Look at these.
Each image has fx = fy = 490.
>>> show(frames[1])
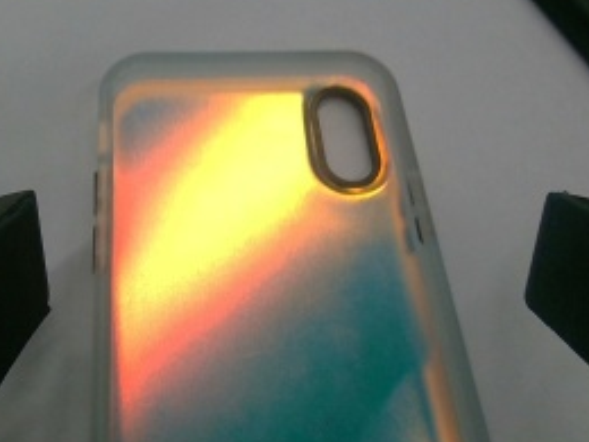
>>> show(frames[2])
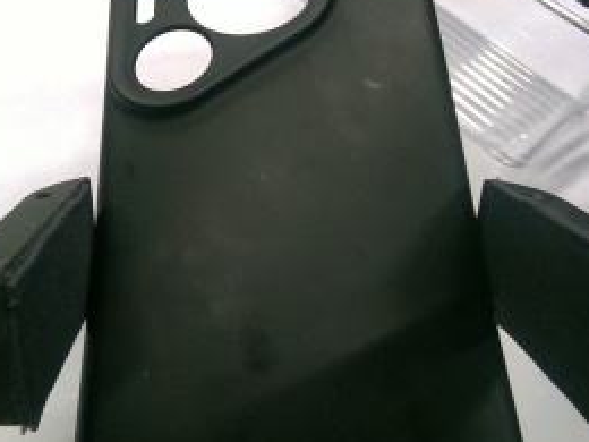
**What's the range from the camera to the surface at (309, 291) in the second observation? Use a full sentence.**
The surface at (309, 291) in the second observation appears at a camera distance of 9.0 centimetres.

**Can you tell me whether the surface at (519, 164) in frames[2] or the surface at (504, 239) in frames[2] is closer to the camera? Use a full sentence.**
Out of the surface at (519, 164) in frames[2] and the surface at (504, 239) in frames[2], closest to the camera is the surface at (504, 239) in frames[2].

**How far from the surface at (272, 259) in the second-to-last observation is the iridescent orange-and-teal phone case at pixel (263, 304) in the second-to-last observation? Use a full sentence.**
The 3D distance between the iridescent orange-and-teal phone case at pixel (263, 304) in the second-to-last observation and the surface at (272, 259) in the second-to-last observation comes to 1.1 centimetres.

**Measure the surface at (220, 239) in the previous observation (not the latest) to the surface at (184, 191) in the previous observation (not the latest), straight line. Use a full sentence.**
From the surface at (220, 239) in the previous observation (not the latest) to the surface at (184, 191) in the previous observation (not the latest) it is 1.5 centimetres.

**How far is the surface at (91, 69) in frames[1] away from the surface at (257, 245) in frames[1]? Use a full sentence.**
The direct distance between the surface at (91, 69) in frames[1] and the surface at (257, 245) in frames[1] works out to 6.5 centimetres.

